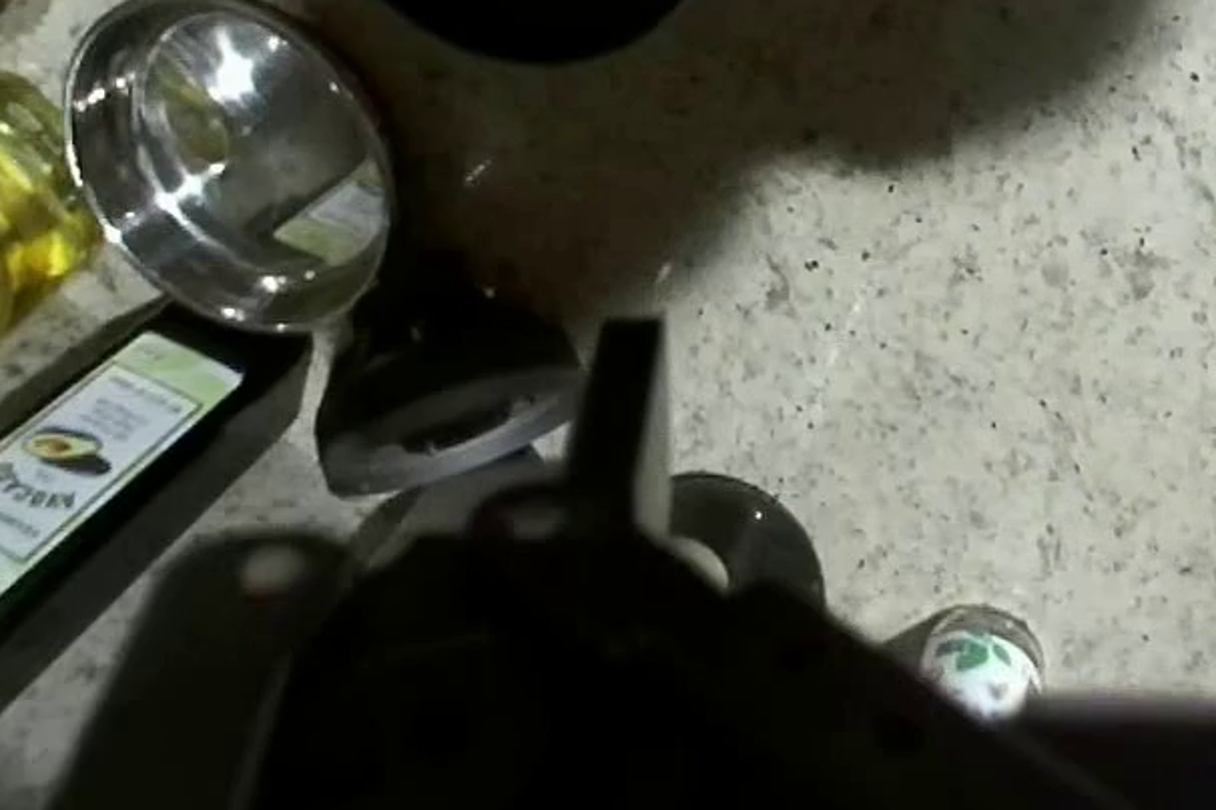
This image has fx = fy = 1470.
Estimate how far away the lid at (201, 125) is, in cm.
50.9
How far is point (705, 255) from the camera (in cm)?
51.7
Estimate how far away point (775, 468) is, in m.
0.549
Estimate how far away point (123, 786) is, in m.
0.087
